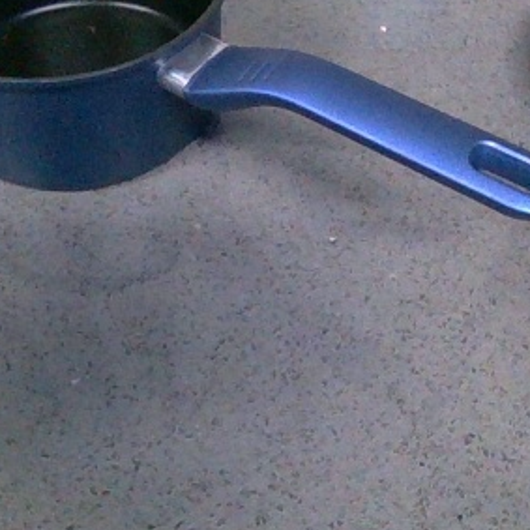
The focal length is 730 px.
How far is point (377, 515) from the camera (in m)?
0.286
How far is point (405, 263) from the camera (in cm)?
36.3
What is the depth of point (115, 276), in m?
0.352
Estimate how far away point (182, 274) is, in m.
0.350
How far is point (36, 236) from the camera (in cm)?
36.5
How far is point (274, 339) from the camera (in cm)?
33.1
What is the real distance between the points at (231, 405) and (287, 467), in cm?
3.5
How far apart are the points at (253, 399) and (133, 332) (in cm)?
6.2
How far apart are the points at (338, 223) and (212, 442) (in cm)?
12.8
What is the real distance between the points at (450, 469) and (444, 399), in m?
0.030
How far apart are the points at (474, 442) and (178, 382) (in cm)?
12.7
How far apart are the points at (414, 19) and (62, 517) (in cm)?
36.3
